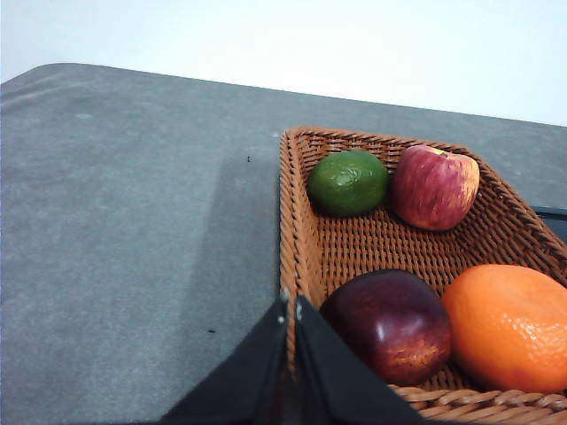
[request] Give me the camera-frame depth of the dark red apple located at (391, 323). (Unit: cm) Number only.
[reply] 19.2
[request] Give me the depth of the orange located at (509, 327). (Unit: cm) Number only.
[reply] 20.4
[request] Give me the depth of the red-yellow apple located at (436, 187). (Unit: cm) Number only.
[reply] 32.8
